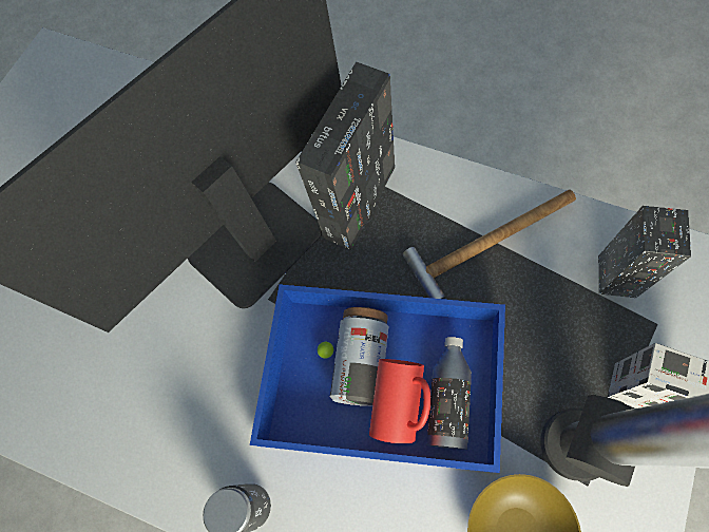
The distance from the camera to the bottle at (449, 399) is 84.1 cm.
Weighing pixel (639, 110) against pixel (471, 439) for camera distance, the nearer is pixel (471, 439).
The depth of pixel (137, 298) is 86.1 cm.
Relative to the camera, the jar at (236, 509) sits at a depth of 76.5 cm.
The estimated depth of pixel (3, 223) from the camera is 59.4 cm.
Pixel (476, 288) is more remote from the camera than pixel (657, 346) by 22.6 cm.
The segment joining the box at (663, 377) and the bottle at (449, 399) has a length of 30.7 cm.
